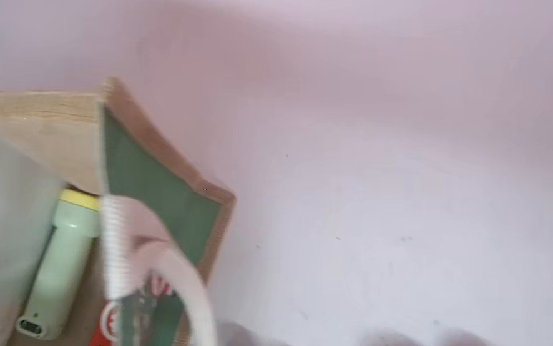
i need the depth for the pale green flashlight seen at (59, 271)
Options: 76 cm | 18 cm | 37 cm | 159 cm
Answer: 37 cm
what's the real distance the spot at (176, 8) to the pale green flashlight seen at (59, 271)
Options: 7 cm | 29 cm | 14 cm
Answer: 29 cm
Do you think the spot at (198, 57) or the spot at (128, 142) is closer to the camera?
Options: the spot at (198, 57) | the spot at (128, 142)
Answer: the spot at (128, 142)
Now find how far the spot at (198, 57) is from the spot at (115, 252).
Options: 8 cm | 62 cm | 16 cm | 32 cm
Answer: 32 cm
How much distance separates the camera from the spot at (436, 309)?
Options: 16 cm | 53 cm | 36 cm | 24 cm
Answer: 36 cm
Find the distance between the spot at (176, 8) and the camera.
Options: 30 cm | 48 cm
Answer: 48 cm
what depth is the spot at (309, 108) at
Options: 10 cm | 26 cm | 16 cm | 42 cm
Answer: 42 cm
